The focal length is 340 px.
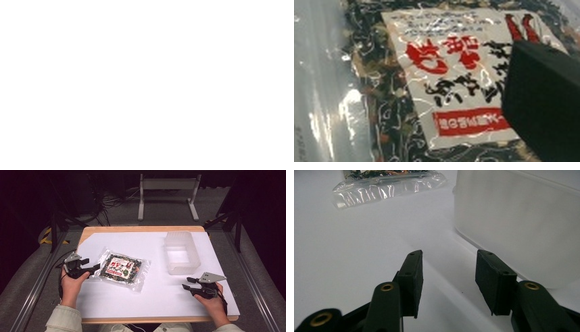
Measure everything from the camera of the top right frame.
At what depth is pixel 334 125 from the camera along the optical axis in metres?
0.170

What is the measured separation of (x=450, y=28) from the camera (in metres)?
0.216

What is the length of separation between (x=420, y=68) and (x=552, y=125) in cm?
10.4

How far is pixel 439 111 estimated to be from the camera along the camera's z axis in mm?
176

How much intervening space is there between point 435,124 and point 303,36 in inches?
3.88

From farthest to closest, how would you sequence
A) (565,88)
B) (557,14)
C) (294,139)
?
1. (557,14)
2. (294,139)
3. (565,88)

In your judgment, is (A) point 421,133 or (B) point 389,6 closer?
(A) point 421,133

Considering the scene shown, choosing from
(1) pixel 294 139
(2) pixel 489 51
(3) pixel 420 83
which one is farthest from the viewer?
(2) pixel 489 51

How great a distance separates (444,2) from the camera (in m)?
0.234

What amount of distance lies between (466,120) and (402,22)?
7.3cm

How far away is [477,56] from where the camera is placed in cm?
20.8

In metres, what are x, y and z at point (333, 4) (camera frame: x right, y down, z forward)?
(-0.072, -0.054, 0.224)

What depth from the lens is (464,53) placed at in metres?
0.207

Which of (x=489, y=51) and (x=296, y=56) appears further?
(x=489, y=51)

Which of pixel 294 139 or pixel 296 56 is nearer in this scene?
pixel 294 139

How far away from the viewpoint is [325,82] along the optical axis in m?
0.184

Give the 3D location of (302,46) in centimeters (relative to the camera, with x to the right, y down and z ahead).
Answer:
(-8.1, -2.1, 19.3)

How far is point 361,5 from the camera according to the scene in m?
0.210

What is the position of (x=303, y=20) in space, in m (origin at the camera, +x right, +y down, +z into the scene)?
(-0.086, -0.039, 0.205)

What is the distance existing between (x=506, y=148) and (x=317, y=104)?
3.93 inches

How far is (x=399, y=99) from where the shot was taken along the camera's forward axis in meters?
0.174

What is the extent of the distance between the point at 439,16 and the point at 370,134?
0.094 meters
